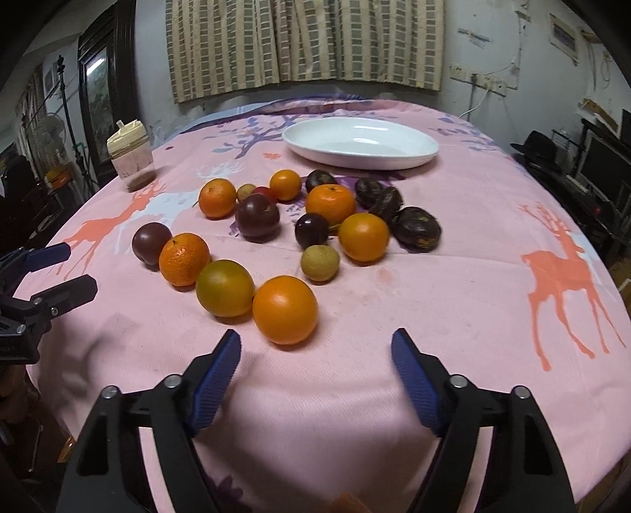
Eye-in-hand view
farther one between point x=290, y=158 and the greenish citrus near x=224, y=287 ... Point x=290, y=158
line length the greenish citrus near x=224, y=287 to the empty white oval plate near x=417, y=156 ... 11 in
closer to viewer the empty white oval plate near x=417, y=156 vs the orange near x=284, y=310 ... The orange
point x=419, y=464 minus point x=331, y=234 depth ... -5 in
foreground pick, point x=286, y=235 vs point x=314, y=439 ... Point x=314, y=439
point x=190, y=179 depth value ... 13 in
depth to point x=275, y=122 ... 22 in
